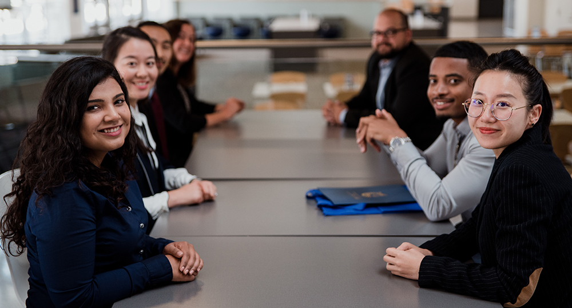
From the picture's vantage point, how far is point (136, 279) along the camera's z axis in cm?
113

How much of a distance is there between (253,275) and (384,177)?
96 centimetres

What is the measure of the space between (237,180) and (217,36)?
10081mm

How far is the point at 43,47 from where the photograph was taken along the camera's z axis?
311 centimetres

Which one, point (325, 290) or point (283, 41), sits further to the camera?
point (283, 41)

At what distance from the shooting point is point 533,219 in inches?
41.2

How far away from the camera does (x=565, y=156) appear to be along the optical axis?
13.3 feet

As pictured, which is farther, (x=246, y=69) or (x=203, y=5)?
(x=203, y=5)

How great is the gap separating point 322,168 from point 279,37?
24.6ft

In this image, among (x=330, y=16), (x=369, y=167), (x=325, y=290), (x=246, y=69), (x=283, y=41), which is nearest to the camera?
(x=325, y=290)

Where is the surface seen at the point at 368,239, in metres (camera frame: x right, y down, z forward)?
(0.24, 0.25, 1.43)

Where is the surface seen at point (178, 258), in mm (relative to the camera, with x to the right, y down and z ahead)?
(-268, 259, 1228)

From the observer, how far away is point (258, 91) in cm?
459

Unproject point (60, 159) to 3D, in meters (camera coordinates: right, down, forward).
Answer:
(-0.48, 0.01, 1.06)

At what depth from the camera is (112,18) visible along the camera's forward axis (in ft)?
35.0

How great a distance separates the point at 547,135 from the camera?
3.95 ft

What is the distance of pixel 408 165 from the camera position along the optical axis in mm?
1678

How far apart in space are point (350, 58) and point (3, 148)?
309 cm

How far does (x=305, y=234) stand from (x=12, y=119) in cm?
353

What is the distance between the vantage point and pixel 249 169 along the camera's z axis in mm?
2156

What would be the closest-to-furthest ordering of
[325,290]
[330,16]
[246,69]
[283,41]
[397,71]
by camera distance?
[325,290] < [397,71] < [283,41] < [246,69] < [330,16]

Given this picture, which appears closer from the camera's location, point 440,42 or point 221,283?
point 221,283

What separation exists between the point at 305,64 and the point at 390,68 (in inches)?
54.6
